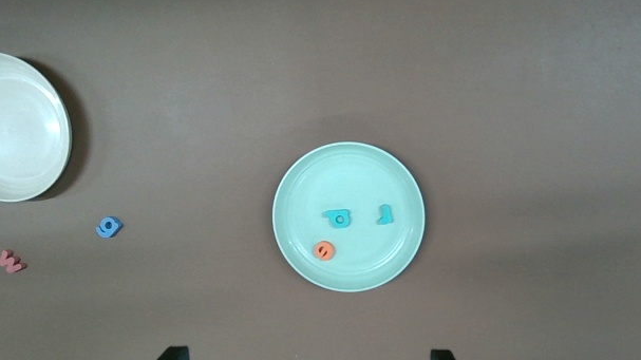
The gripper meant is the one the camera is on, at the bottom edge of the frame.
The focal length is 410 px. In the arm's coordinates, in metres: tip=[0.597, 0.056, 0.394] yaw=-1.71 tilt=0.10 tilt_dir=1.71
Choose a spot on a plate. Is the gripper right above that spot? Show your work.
Plate: pixel (349, 208)
Where the gripper would land: (357, 212)
Offset right in the image ≈ -0.011 m
Offset up in the image ≈ 0.006 m
Image right, in the arm's axes = (cos(yaw), sin(yaw)) = (cos(-1.71), sin(-1.71)) = (-0.139, -0.990)
Image up, in the arm's axes = (-sin(yaw), cos(yaw)) = (0.990, -0.139)
Move = offset right * image right + offset up * image up = -0.011 * (-0.139, -0.990) + 0.006 * (0.990, -0.139) = (0.007, 0.010) m
New position = tip + move = (0.597, 0.056) + (0.007, 0.010) = (0.604, 0.066) m
Length of the move = sqrt(0.007^2 + 0.010^2) = 0.012 m
Lined up (within 0.02 m)? 0.012 < 0.02, so yes
